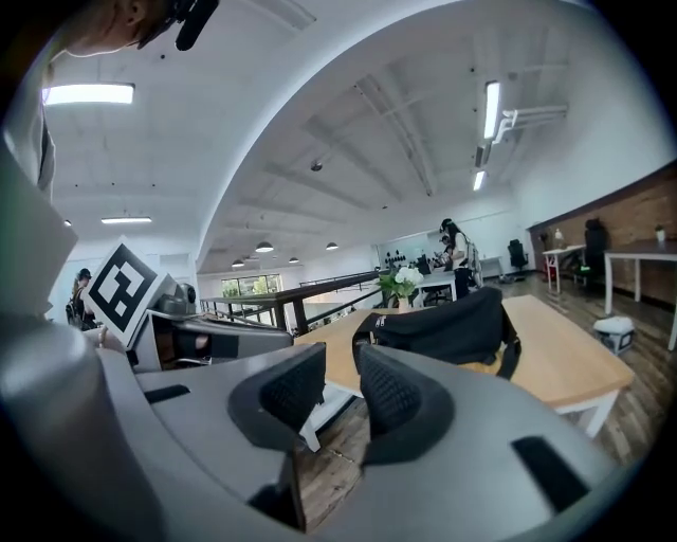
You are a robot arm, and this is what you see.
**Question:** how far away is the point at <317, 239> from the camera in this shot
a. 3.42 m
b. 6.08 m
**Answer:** b.

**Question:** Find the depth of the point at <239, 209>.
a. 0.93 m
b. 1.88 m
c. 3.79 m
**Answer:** c.

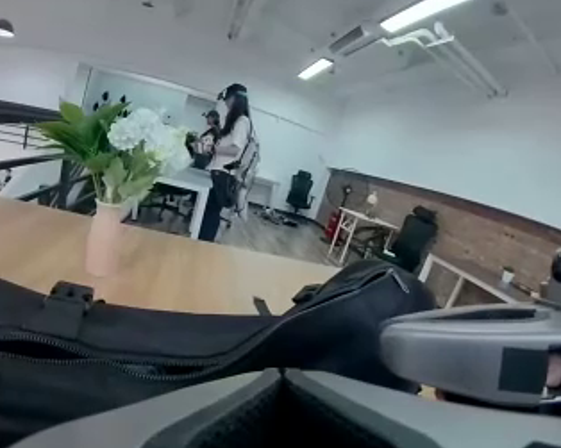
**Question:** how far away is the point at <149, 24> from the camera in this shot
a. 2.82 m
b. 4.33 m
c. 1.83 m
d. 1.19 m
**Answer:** b.

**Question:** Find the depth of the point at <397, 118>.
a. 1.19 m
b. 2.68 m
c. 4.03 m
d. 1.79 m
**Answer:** c.

